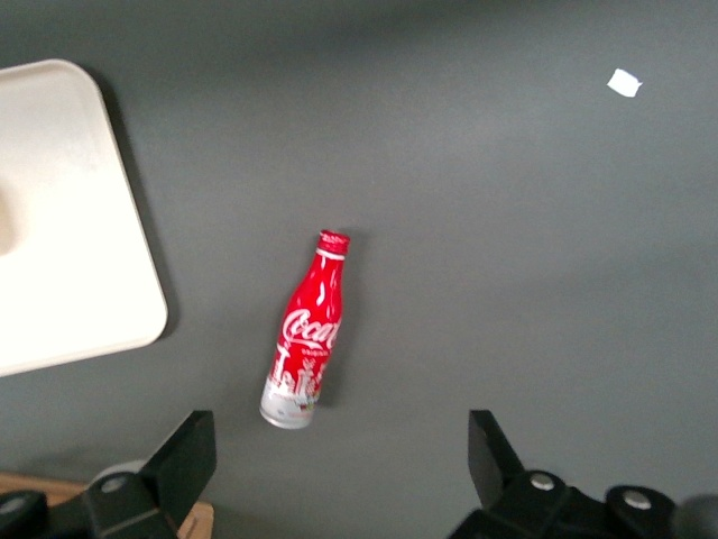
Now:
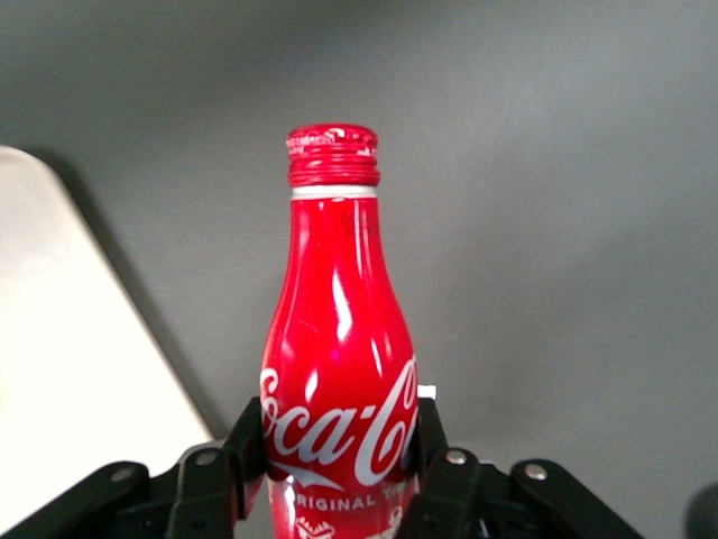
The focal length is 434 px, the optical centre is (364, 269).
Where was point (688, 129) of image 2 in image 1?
[527, 196]
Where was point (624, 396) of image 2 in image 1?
[438, 350]
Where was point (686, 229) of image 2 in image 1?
[506, 258]
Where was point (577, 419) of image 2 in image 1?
[405, 356]
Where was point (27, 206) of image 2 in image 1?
[75, 109]
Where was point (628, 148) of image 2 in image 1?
[487, 196]
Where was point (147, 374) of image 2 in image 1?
[132, 249]
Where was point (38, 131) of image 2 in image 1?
[95, 59]
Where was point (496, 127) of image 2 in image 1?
[408, 156]
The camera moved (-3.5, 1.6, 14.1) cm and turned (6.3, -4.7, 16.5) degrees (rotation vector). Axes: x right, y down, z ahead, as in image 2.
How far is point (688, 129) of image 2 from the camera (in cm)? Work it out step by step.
Same point in image 1: (527, 196)
Lens distortion: small
With the camera's turn undone = (527, 196) rotated by (-6.3, 4.7, -16.5) degrees = (544, 193)
Shift in x = 544 - 688 = -144 px
Pixels from centre = 544 - 364 = 180 px
Depth = (focal length * move right - pixels from centre * move ahead) / shift = (434 * (-3.5) - 180 * 14.1) / (-144) = (-1519 - 2538) / (-144) = -4057 / (-144) = 28.2 cm
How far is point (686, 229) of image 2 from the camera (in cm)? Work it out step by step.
Same point in image 1: (506, 258)
Lens distortion: small
With the camera's turn undone = (506, 258) rotated by (-6.3, 4.7, -16.5) degrees = (543, 259)
Shift in x = 543 - 686 = -143 px
Pixels from centre = 543 - 364 = 179 px
Depth = (focal length * move right - pixels from centre * move ahead) / shift = (434 * (-3.5) - 179 * 14.1) / (-143) = (-1519 - 2523.9) / (-143) = -4042.9 / (-143) = 28.3 cm
